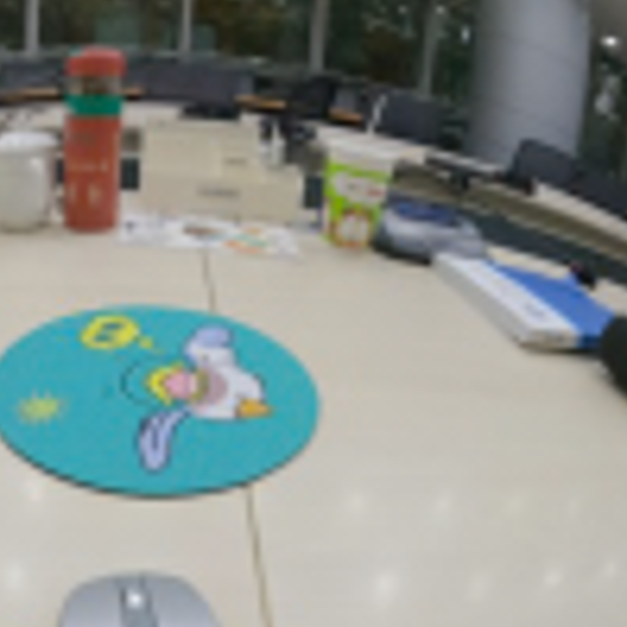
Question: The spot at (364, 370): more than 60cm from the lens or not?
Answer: No.

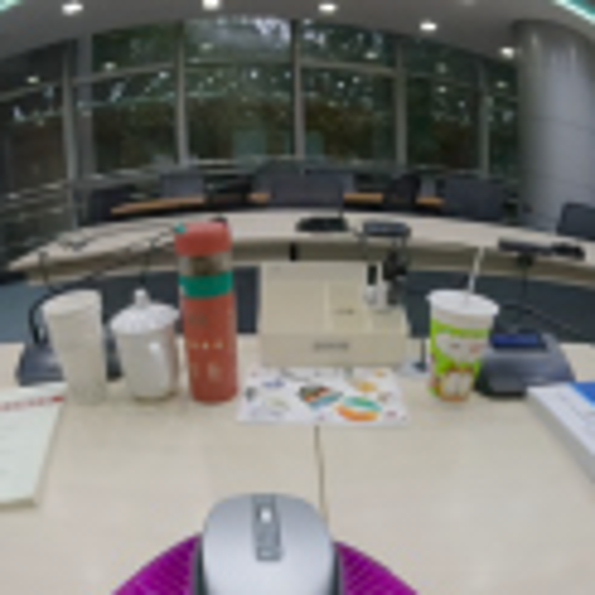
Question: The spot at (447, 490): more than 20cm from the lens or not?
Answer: Yes.

